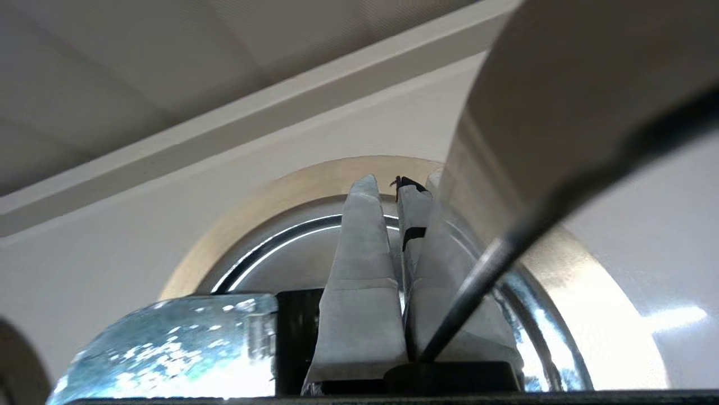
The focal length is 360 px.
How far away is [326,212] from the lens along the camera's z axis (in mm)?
210

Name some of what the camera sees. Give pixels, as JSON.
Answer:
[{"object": "lid", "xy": [292, 264]}]

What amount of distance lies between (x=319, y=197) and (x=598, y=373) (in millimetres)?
164

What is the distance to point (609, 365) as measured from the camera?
162mm

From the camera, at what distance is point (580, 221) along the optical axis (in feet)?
0.620

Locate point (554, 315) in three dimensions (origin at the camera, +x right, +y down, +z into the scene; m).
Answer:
(0.096, 0.055, 0.179)

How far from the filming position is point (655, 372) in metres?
0.161

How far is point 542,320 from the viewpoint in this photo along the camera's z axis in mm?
179

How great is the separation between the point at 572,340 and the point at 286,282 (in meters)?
0.151

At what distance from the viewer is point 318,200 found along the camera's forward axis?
0.213 m

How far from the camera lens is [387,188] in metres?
0.209

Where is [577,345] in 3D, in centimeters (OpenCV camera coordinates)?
(10.3, 6.7, 17.1)

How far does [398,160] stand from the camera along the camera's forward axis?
0.724 ft
